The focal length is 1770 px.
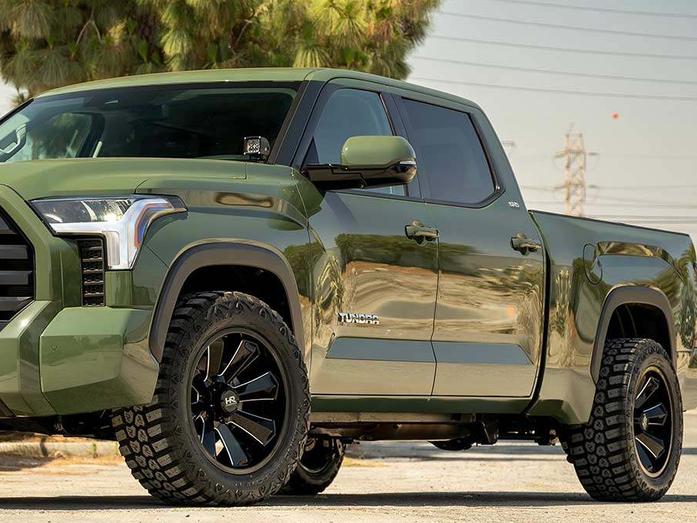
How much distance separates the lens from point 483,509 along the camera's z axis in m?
8.72

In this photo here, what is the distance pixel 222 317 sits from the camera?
7.44 meters

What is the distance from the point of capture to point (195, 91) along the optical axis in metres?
8.77

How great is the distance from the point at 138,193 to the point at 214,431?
1135 mm

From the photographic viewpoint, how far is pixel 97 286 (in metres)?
7.13

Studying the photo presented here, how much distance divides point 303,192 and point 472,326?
1395mm

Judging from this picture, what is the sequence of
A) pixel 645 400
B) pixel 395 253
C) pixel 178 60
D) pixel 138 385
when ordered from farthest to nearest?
pixel 178 60 → pixel 645 400 → pixel 395 253 → pixel 138 385

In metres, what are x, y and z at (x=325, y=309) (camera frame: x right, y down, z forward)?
(-0.10, 0.22, 8.10)

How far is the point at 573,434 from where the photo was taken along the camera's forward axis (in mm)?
10050

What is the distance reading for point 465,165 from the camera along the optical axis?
373 inches

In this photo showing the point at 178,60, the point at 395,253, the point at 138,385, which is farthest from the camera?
the point at 178,60

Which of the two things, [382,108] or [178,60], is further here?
[178,60]

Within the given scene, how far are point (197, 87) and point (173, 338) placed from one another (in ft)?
6.21

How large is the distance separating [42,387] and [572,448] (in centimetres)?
395

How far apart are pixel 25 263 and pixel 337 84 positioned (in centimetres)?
224

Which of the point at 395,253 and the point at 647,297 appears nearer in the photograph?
the point at 395,253

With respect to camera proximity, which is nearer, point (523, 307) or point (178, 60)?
point (523, 307)

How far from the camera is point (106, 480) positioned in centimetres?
1221

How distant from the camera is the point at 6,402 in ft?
23.2

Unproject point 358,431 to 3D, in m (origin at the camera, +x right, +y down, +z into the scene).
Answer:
(0.05, 0.87, 9.02)

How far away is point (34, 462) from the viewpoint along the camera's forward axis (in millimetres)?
15258

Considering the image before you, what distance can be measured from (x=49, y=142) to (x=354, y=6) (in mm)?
9800

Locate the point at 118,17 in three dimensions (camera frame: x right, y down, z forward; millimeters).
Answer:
(-2482, -2640, 19098)
